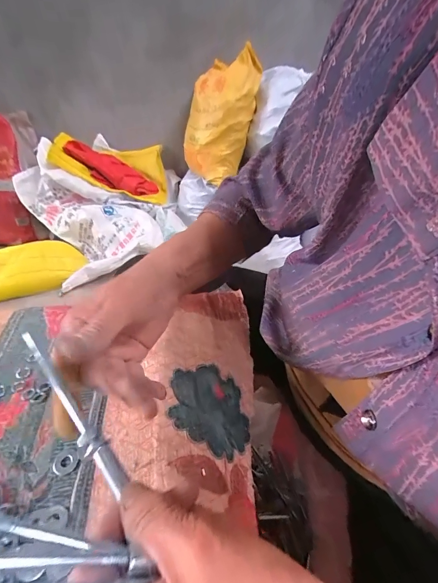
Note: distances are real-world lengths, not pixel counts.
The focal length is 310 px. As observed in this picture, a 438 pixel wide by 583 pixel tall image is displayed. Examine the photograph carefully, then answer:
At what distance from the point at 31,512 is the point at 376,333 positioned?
0.274 metres

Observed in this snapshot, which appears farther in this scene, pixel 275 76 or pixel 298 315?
pixel 275 76

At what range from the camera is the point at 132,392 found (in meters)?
0.227

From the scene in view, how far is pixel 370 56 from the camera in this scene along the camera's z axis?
0.186m

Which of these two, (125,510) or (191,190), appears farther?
(191,190)

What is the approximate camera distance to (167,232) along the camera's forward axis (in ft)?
4.966

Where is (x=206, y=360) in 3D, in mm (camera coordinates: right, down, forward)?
(-13, 73, 334)

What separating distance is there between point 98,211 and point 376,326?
147.4cm

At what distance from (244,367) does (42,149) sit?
163.0 cm

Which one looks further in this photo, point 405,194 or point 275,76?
point 275,76

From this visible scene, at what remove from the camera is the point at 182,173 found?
227.6 centimetres

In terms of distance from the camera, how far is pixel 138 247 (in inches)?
55.84

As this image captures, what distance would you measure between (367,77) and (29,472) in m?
0.363

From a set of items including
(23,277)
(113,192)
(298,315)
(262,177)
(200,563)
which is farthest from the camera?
(113,192)

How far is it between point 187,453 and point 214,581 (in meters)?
0.120

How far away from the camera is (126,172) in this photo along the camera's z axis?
165.7cm

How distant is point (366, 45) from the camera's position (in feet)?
0.612

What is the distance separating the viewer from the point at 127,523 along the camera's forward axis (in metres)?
0.160

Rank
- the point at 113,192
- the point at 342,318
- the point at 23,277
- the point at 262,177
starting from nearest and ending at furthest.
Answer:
1. the point at 342,318
2. the point at 262,177
3. the point at 23,277
4. the point at 113,192

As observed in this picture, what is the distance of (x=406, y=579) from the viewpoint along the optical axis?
11.06 inches

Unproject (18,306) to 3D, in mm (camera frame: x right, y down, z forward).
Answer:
(-863, 64, 1354)

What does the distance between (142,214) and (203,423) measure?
4.629 feet

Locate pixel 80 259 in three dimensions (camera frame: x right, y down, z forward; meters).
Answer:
(-0.615, -0.143, 1.402)
